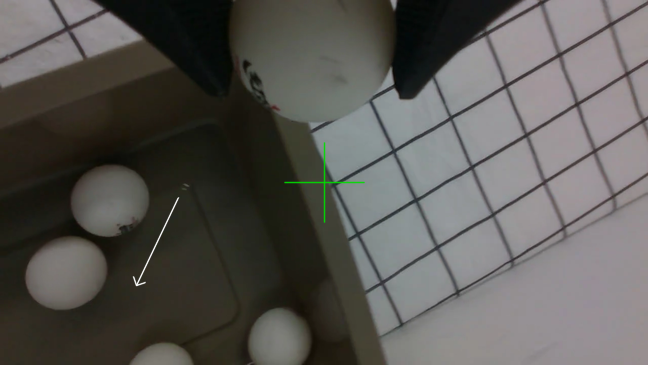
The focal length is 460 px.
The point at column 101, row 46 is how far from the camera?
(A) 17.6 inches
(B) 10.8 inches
(B) 10.8 inches
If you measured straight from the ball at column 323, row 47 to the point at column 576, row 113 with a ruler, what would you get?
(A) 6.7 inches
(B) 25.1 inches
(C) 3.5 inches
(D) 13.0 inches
(D) 13.0 inches
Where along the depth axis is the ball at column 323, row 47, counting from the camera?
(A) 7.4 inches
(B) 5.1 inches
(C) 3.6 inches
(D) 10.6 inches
(C) 3.6 inches
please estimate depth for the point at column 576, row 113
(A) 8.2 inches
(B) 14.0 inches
(B) 14.0 inches
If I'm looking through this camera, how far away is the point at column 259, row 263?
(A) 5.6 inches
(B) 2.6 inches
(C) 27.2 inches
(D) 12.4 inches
(D) 12.4 inches
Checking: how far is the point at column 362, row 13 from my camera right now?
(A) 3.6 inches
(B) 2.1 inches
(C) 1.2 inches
(A) 3.6 inches
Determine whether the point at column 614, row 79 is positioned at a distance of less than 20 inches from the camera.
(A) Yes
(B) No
(A) Yes
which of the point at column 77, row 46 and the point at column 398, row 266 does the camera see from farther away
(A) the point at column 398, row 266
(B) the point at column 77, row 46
(A) the point at column 398, row 266
